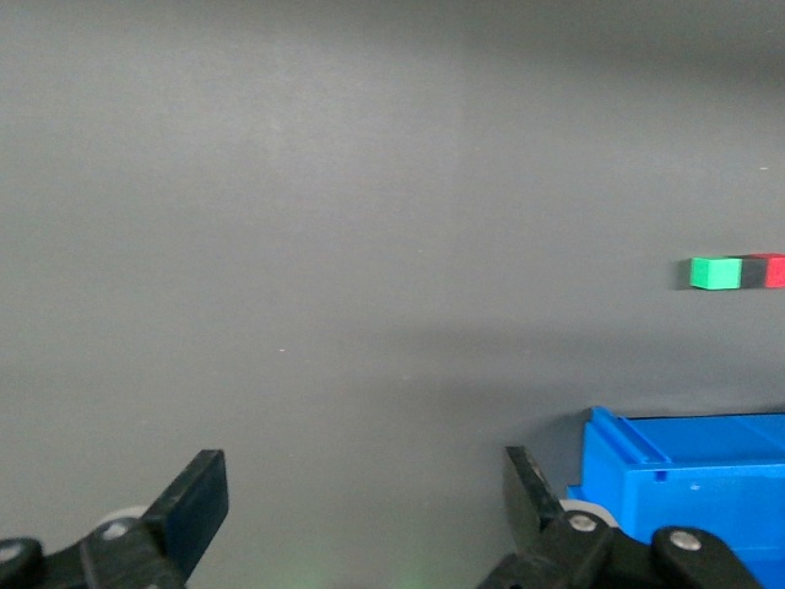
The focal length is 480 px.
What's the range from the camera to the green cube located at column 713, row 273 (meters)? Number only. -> 0.57
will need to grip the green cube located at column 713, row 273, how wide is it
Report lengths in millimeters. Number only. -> 37
